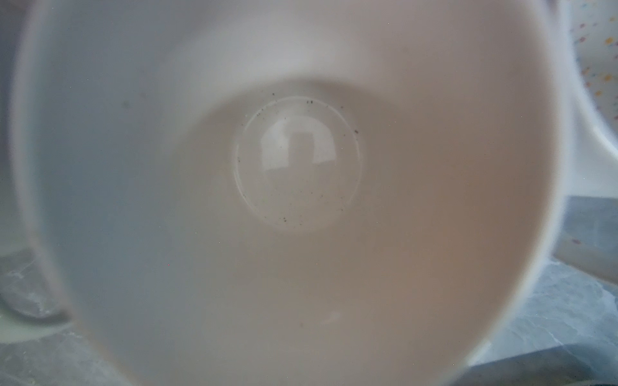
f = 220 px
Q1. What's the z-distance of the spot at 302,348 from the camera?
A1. 2.8in

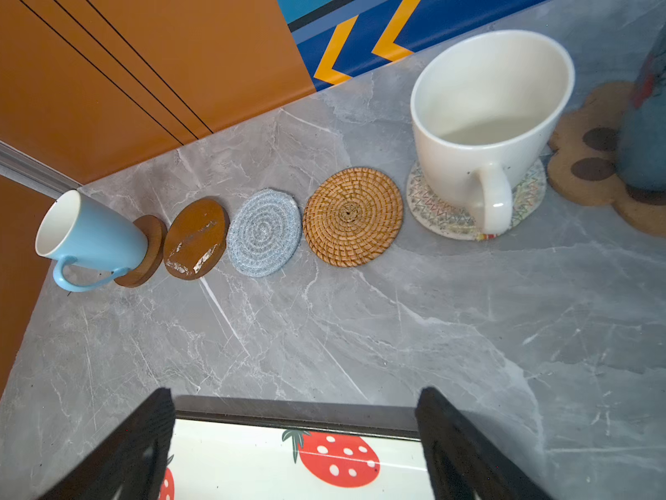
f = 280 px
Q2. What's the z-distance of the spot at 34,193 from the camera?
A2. 20.7in

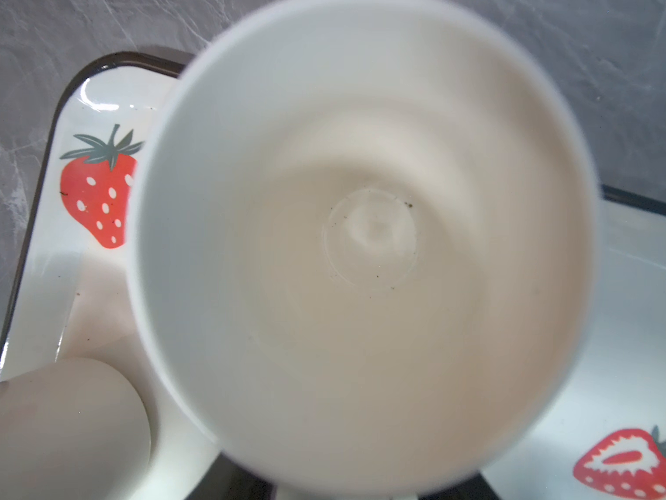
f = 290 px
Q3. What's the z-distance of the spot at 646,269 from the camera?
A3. 4.9in

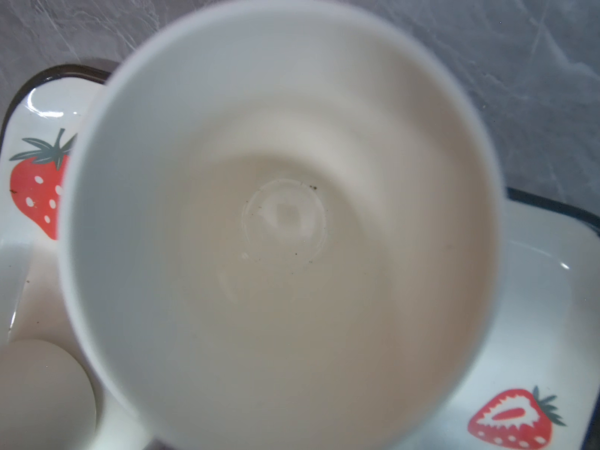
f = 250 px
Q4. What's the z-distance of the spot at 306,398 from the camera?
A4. 2.6in

